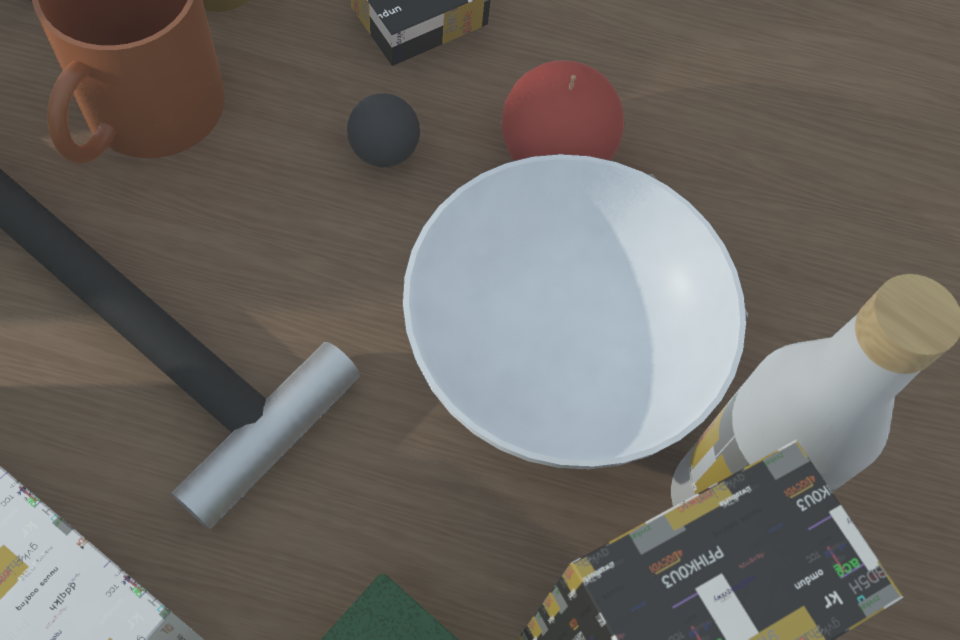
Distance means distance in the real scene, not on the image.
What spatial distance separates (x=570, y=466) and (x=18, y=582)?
0.814 feet

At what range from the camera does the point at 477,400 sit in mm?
561

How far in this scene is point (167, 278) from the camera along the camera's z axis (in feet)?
1.953

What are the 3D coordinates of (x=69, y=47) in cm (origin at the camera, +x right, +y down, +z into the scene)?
(-21.1, -14.0, 54.2)

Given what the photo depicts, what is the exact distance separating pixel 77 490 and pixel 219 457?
0.261 ft

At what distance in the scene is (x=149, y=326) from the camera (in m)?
0.555

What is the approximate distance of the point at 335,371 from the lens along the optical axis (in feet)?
1.811

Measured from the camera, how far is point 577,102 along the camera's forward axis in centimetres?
58.6

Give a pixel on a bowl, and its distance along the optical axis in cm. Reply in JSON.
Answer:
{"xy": [573, 311], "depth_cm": 60.0}

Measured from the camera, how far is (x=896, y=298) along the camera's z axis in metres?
0.357

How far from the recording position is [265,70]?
66.0 cm

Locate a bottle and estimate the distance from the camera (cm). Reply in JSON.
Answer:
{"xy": [829, 390], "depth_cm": 39.6}

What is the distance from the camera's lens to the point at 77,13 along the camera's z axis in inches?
23.69

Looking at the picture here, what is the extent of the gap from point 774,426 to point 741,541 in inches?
2.75

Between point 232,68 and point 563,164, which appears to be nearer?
point 563,164

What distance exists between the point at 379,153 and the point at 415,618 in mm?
262

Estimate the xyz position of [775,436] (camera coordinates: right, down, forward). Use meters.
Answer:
(0.119, 0.047, 0.425)

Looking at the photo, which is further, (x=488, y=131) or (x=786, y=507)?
(x=488, y=131)

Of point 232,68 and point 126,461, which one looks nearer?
point 126,461
